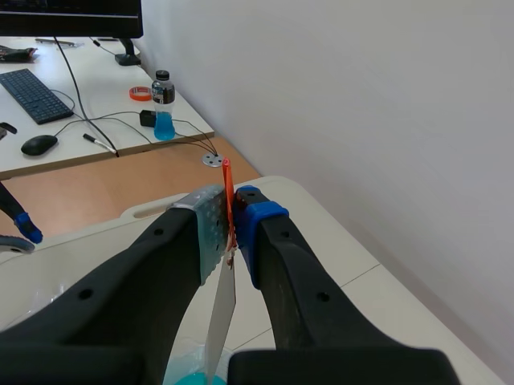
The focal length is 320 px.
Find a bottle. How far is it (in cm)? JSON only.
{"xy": [163, 88], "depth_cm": 92.7}
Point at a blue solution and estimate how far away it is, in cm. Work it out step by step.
Position in the image: (163, 130)
Edge pixels: (164, 111), (164, 139)
Size in pixels = 139 - 111 = 28 px
Physical size ≈ 9.1 cm
Depth = focal length * physical size / size in pixels = 320 * 9.1 / 28 = 104.0 cm
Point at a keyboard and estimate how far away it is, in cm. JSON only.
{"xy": [38, 100], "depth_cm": 106.0}
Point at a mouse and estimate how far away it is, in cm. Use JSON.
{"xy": [36, 146], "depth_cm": 87.6}
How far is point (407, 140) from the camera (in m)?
0.588
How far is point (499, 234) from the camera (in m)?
0.503
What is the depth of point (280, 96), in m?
0.838
